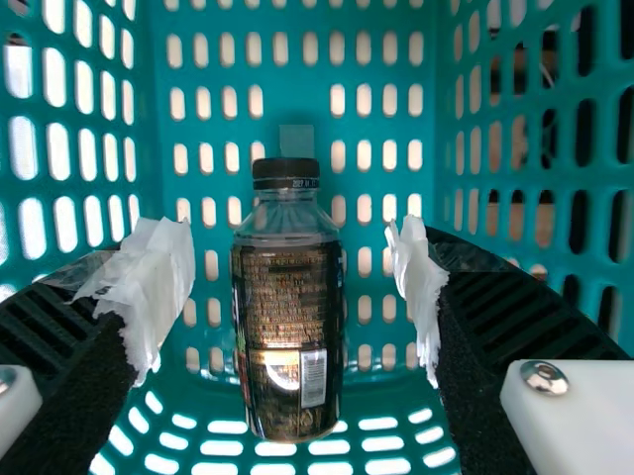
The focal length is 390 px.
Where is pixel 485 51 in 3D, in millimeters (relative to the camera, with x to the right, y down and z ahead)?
(91, -96, 206)

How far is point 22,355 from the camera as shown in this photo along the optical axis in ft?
0.252

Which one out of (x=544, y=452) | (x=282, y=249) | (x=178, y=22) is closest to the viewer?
(x=544, y=452)

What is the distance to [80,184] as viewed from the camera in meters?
0.192

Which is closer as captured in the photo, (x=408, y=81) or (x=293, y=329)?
(x=293, y=329)

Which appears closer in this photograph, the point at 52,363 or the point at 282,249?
the point at 52,363

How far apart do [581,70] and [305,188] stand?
138 mm

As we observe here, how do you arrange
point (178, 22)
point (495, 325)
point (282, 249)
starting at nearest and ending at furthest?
point (495, 325) < point (282, 249) < point (178, 22)

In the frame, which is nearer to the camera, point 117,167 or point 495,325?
point 495,325

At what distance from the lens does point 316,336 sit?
0.214m

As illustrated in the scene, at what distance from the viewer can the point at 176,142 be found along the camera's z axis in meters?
0.267

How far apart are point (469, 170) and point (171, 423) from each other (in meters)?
0.249

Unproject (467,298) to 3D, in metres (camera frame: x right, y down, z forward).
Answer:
(0.035, 0.016, 0.091)

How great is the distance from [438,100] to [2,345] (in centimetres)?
26.1

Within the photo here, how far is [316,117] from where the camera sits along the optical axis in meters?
0.267

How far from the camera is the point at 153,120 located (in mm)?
259

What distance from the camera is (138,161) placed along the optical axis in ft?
0.796

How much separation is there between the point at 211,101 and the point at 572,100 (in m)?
0.210

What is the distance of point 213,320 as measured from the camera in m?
0.285

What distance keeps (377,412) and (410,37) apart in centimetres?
26.0

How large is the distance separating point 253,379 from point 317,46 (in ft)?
0.714

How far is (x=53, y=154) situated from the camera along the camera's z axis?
17.6 cm

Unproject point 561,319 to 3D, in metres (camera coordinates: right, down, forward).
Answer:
(0.053, 0.019, 0.083)
